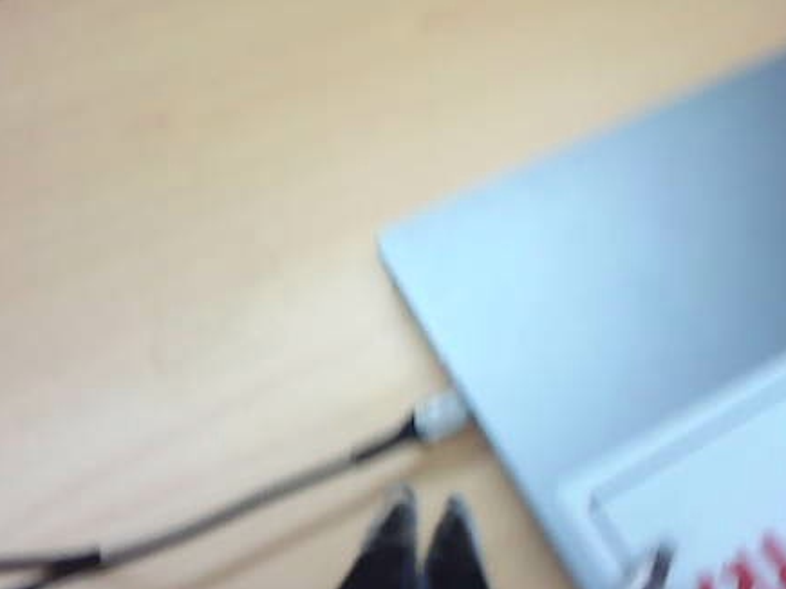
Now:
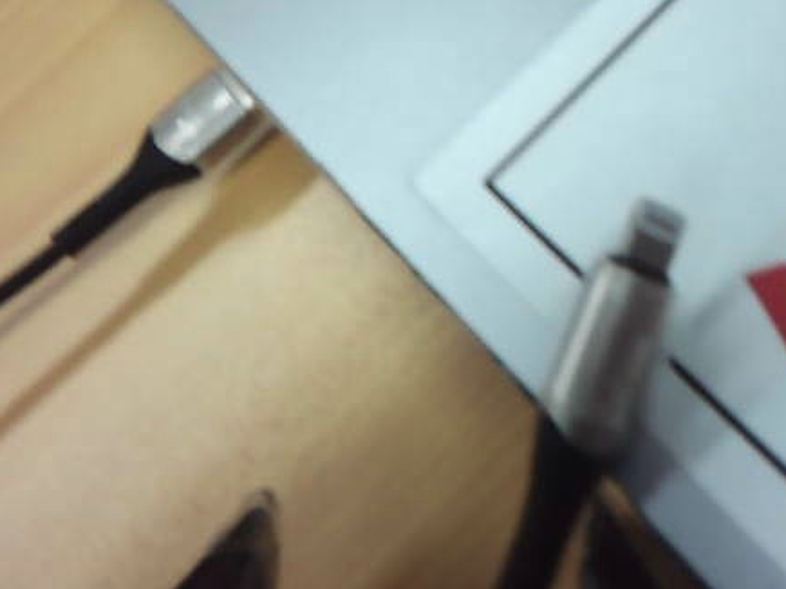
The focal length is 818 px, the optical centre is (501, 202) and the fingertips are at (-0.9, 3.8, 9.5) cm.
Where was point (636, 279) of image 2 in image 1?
[658, 570]
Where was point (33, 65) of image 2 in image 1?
[326, 336]
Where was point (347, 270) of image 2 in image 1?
[495, 513]
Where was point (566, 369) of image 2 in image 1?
out of view
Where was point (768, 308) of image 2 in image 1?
out of view
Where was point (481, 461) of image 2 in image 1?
out of view
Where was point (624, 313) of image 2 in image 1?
[645, 588]
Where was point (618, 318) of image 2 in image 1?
out of view
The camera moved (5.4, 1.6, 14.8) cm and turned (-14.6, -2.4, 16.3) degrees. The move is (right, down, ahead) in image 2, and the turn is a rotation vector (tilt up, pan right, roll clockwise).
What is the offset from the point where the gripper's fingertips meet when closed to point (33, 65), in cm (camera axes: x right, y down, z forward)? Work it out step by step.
Match in image 1: (326, 336)
Lens distortion: small
With the camera's turn undone = (326, 336) rotated by (14.6, 2.4, -16.3) degrees = (378, 167)
Disparity in x = 378 - 33 = 345 px
Pixels from centre = 378 - 501 = -123 px
Depth = (focal length · move right - pixels from centre · move ahead) / disparity = (818 · 5.4 - (-123) · 14.8) / 345 = (4417.2 - (-1820.4)) / 345 = 6237.6 / 345 = 18.1 cm
Right of the camera = (x - centre x) · depth / focal length = (33 - 501) · 18.1 / 818 = -10.4 cm
Down from the camera = (y - centre y) · depth / focal length = (65 - 202) · 18.1 / 818 = -3.0 cm
Offset = (right, down, depth) - fingertips = (-10.4, -3.0, 18.1) - (-0.9, 3.8, 9.5) = (-9.5, -6.8, 8.6) cm
Between the fingers? no
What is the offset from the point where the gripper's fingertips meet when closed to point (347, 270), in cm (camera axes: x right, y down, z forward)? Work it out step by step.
Match in image 1: (495, 513)
Lens distortion: small
With the camera's turn undone = (495, 513) rotated by (14.6, 2.4, -16.3) degrees = (582, 279)
Disparity in x = 582 - 347 = 235 px
Pixels from centre = 582 - 501 = 81 px
Depth = (focal length · move right - pixels from centre · move ahead) / disparity = (818 · 5.4 - 81 · 14.8) / 235 = (4417.2 - 1198.8) / 235 = 3218.4 / 235 = 13.7 cm
Right of the camera = (x - centre x) · depth / focal length = (347 - 501) · 13.7 / 818 = -2.6 cm
Down from the camera = (y - centre y) · depth / focal length = (270 - 202) · 13.7 / 818 = 1.1 cm
Offset = (right, down, depth) - fingertips = (-2.6, 1.1, 13.7) - (-0.9, 3.8, 9.5) = (-1.7, -2.7, 4.2) cm
Between the fingers? no
